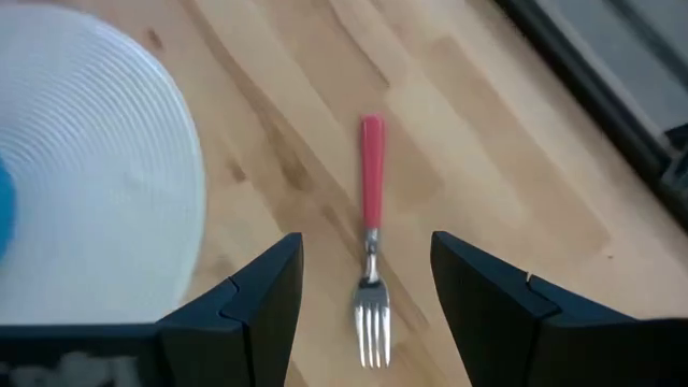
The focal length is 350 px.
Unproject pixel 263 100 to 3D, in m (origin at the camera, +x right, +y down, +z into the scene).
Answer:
(-0.067, -0.078, 0.299)

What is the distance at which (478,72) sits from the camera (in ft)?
1.01

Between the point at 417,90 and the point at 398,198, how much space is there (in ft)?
0.32

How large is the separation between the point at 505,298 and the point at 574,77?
30.3cm

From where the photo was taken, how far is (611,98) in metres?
0.29

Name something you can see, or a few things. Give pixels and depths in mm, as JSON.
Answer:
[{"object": "fork", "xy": [370, 231], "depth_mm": 276}]

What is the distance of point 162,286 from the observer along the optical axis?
267 millimetres

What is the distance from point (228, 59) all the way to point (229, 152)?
0.278 feet

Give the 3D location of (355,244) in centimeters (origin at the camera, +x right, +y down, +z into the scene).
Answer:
(1.0, 4.2, 27.8)

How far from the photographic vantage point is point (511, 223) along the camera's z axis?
28.2 centimetres

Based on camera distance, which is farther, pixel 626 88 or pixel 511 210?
pixel 626 88

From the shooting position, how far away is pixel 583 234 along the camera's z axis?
0.28m

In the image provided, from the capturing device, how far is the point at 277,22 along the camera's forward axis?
0.31 metres

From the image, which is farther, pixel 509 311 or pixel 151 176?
pixel 151 176

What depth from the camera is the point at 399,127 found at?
297mm

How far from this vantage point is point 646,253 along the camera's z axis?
0.916 feet

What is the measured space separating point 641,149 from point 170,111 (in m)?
0.39

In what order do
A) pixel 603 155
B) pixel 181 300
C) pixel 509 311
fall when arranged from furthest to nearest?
pixel 603 155, pixel 181 300, pixel 509 311
